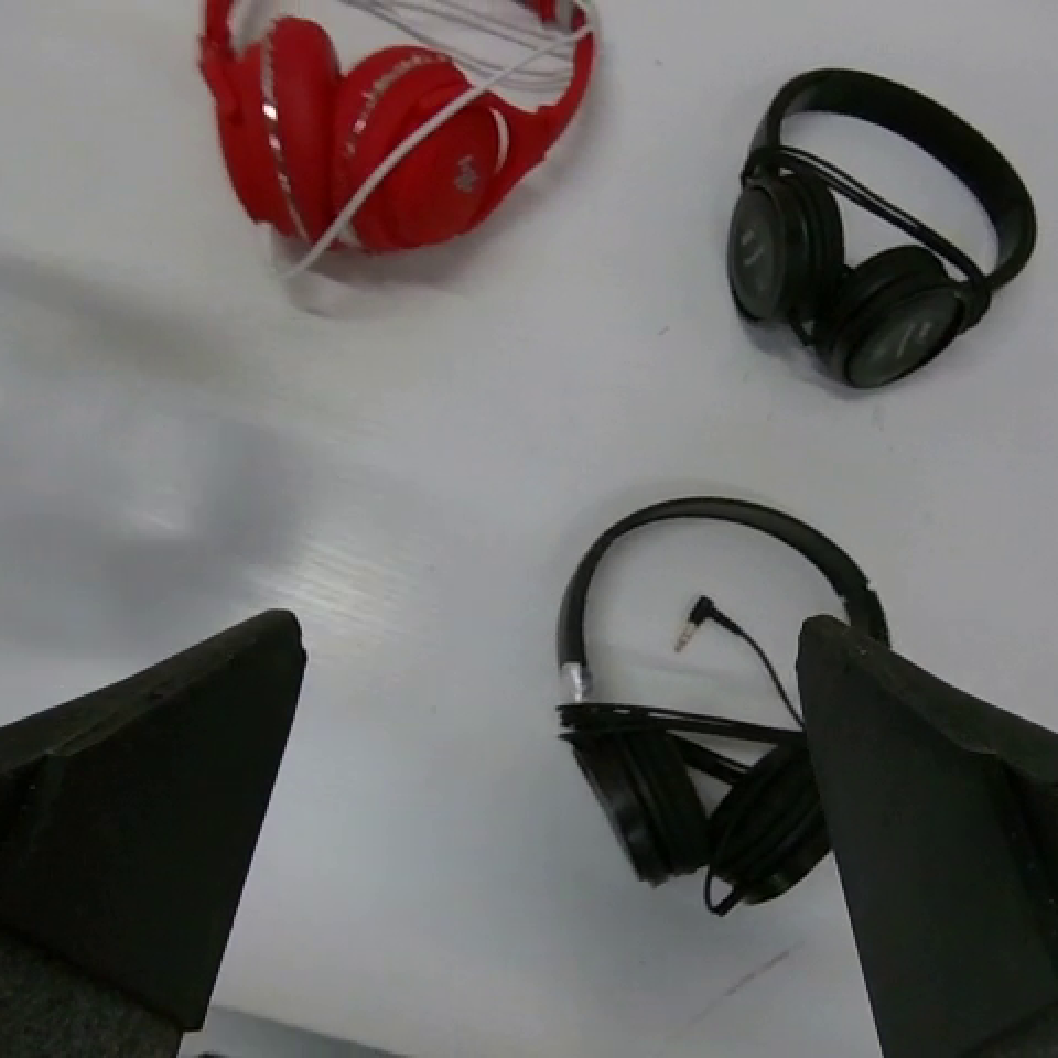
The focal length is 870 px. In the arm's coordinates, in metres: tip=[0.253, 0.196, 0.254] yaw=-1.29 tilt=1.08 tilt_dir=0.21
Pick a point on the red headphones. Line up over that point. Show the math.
Red headphones: at (307, 131)
Where the gripper would land: (500, 678)
Gap right in the image: about -0.084 m
Gap up in the image: about 0.210 m
Image right, in the arm's axes = (cos(yaw), sin(yaw)) = (cos(-1.29), sin(-1.29)) = (0.277, -0.961)
Image up, in the arm's axes = (-sin(yaw), cos(yaw)) = (0.961, 0.277)
Move = gap right * image right + gap up * image up = -0.084 * (0.277, -0.961) + 0.210 * (0.961, 0.277) = (0.179, 0.139) m
Goal = tip + move = (0.253, 0.196) + (0.179, 0.139) = (0.432, 0.335) m
Distance to move = sqrt(0.179^2 + 0.139^2) = 0.227 m
Lined up already (within 0.02 m)? 0.227 >= 0.02, so no
